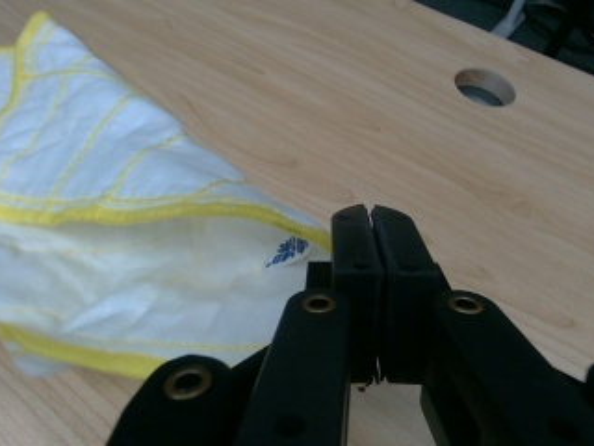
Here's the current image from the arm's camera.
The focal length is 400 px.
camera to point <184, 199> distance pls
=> around 0.200 m
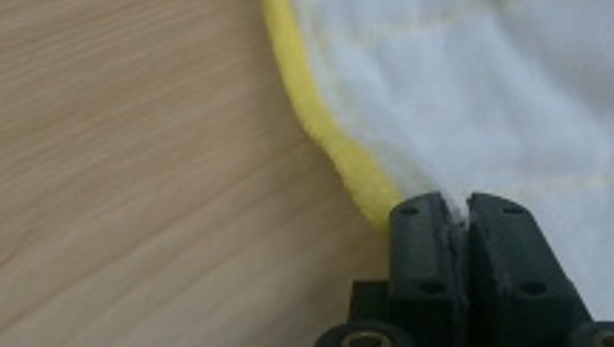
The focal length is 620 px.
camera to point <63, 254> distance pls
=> around 0.139 m
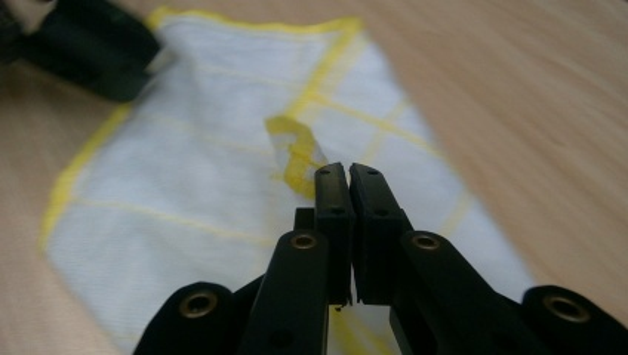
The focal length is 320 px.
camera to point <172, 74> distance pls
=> around 0.179 m
